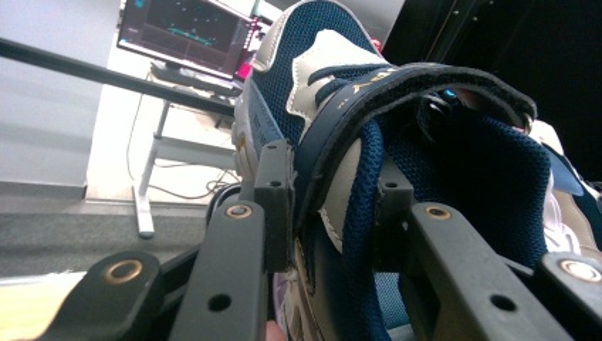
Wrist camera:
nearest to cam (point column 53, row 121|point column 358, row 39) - point column 358, row 39
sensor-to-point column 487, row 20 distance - 1.30 m
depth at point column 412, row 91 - 0.09 m
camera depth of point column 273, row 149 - 0.11 m
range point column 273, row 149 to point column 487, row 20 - 1.58 m
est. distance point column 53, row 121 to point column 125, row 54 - 0.42 m
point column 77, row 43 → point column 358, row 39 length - 1.48 m
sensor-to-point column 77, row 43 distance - 1.23 m
